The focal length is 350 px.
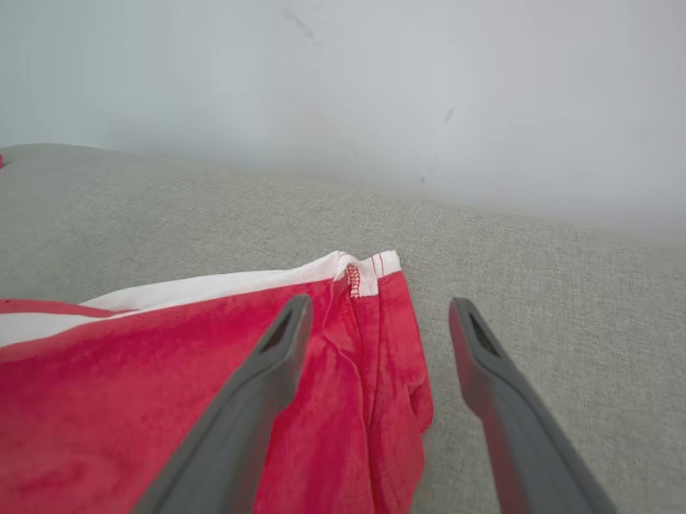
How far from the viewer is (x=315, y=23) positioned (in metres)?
0.356

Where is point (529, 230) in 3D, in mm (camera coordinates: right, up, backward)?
(130, 19, -234)

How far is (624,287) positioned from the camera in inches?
7.30

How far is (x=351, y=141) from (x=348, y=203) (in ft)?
0.527

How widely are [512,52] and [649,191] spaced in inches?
7.52

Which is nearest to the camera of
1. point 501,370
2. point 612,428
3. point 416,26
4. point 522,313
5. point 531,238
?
point 501,370

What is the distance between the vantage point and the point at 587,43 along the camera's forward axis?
271mm

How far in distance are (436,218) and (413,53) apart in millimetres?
182

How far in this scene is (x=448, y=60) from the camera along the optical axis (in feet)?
1.086

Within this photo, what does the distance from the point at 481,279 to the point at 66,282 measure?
288mm

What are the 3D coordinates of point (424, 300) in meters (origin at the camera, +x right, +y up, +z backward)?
(0.048, -0.025, -0.202)

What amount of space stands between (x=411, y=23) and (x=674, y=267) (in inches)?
11.56

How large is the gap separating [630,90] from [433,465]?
337 mm

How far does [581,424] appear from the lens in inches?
5.39

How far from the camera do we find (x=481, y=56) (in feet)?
1.038

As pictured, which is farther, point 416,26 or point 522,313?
point 416,26

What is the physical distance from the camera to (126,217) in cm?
32.2

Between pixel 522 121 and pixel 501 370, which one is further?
pixel 522 121

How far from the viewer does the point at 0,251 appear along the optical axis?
1.056 ft

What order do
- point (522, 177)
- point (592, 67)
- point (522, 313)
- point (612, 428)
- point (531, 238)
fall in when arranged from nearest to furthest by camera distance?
point (612, 428), point (522, 313), point (531, 238), point (592, 67), point (522, 177)

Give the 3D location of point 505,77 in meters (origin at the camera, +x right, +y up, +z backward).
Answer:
(0.150, 0.167, -0.318)

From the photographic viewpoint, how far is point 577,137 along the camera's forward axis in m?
0.319

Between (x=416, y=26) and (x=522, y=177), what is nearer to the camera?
(x=416, y=26)
